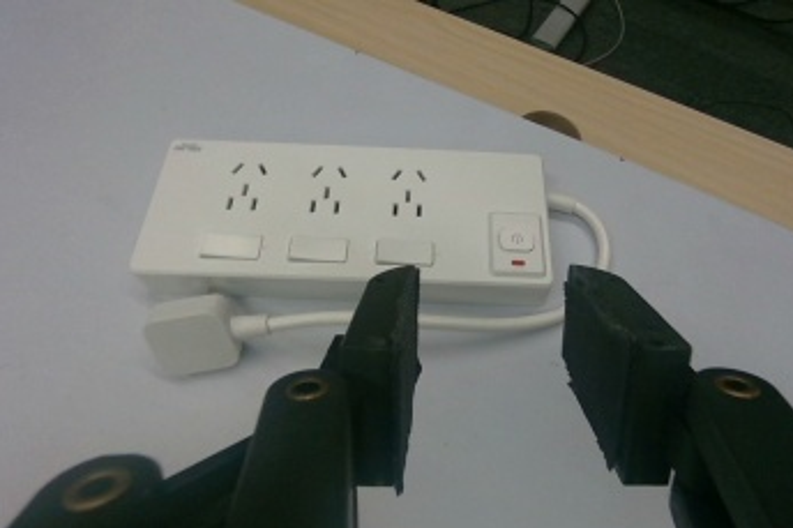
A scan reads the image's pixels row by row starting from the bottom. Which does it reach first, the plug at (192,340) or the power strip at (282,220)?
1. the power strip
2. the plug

2

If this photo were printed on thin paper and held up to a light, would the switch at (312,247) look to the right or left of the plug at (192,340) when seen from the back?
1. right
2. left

2

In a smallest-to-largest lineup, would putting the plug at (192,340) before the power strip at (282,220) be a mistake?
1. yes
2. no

2

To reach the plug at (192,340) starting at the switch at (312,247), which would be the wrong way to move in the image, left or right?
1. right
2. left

1

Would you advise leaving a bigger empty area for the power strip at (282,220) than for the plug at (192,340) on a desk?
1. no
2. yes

2

